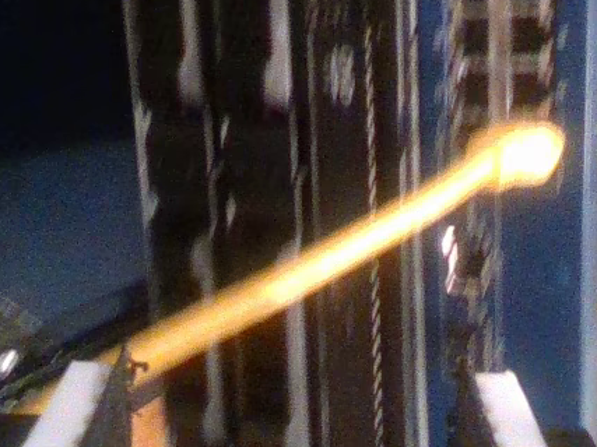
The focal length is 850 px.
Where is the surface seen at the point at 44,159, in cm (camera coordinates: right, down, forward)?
(-11.3, -2.8, 37.9)

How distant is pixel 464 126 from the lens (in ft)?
0.75

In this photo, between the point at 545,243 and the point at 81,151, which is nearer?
the point at 545,243

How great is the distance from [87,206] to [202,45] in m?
0.19

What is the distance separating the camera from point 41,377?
1.295 feet

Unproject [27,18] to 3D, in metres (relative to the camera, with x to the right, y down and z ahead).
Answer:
(-0.112, -0.085, 0.352)

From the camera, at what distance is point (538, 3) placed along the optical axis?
214 mm

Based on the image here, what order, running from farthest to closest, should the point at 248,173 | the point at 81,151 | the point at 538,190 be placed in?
the point at 81,151
the point at 248,173
the point at 538,190

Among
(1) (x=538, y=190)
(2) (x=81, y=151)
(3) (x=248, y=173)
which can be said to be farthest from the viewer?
(2) (x=81, y=151)

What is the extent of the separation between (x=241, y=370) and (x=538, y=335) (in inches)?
3.52

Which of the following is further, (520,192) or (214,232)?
(214,232)

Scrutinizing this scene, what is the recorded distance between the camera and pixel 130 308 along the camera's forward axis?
449 millimetres

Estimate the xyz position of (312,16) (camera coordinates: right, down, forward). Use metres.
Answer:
(0.004, -0.057, 0.230)

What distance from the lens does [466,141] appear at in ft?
0.75

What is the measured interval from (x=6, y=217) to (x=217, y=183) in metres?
0.15

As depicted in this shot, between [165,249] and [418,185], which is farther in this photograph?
[165,249]

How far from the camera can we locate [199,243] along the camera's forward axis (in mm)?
262

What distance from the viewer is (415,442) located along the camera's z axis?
0.817 feet

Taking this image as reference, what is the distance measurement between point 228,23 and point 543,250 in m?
0.11

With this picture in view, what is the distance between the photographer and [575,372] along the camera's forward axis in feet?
0.75

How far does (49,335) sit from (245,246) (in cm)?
18.3

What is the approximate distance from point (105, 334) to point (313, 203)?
0.23 meters

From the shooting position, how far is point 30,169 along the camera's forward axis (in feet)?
1.22
